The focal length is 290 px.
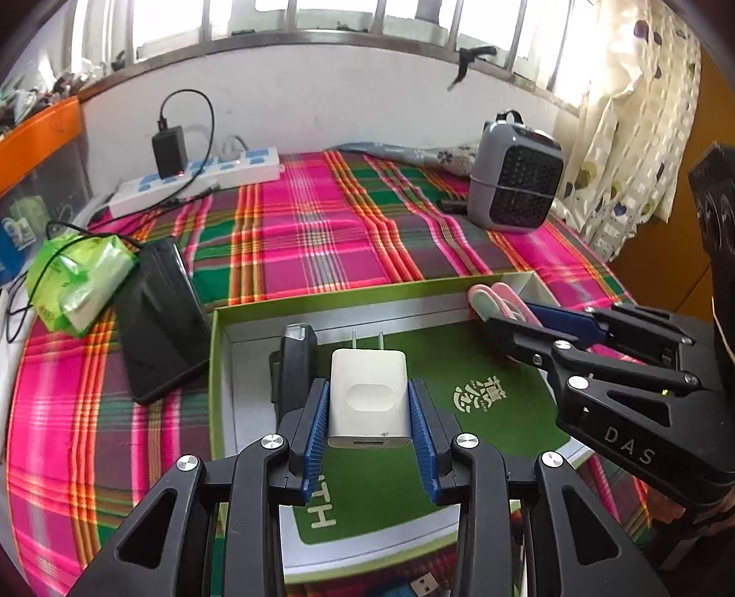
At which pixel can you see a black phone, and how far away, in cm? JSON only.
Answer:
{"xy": [157, 322], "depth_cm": 16.4}

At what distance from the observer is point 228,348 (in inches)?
6.29

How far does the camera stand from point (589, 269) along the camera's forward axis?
30.0cm

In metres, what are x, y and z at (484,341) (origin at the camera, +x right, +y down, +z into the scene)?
(0.085, 0.031, 0.195)

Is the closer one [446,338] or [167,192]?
[446,338]

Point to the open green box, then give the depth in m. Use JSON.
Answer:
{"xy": [218, 368], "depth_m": 0.133}

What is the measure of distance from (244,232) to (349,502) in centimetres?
23.4

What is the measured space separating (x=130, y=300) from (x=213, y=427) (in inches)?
5.94

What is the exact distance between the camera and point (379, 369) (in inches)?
4.26

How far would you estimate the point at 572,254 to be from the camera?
1.035 feet

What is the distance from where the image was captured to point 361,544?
0.101m

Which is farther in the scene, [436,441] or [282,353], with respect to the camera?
[282,353]

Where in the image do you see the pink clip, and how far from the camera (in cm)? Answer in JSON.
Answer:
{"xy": [495, 298], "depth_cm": 16.4}

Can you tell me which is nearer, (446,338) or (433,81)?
(446,338)

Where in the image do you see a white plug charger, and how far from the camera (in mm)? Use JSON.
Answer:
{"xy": [369, 399], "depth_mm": 96}

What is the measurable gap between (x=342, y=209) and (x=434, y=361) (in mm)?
194

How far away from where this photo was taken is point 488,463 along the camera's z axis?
2.33 inches

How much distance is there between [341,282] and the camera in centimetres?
22.1

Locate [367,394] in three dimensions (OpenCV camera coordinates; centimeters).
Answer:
(0.0, 3.4, 9.7)

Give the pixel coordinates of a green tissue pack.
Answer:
(78, 280)

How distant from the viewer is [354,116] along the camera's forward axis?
410 mm

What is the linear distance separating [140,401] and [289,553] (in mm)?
122
